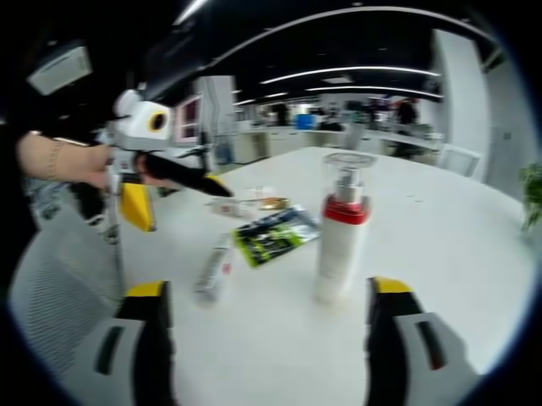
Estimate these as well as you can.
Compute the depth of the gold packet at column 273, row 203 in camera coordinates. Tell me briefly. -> Depth: 0.441 m.
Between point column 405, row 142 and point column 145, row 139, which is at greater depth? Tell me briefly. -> Point column 405, row 142 is more distant.
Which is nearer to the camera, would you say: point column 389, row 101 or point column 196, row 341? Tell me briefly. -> Point column 196, row 341, I think.
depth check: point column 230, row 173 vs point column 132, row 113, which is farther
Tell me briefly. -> Farther: point column 230, row 173
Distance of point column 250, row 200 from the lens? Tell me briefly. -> It's roughly 0.471 m from the lens.
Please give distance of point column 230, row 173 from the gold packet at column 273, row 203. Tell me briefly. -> About 0.374 m apart.
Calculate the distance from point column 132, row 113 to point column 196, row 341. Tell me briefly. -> Looks like 0.278 m.
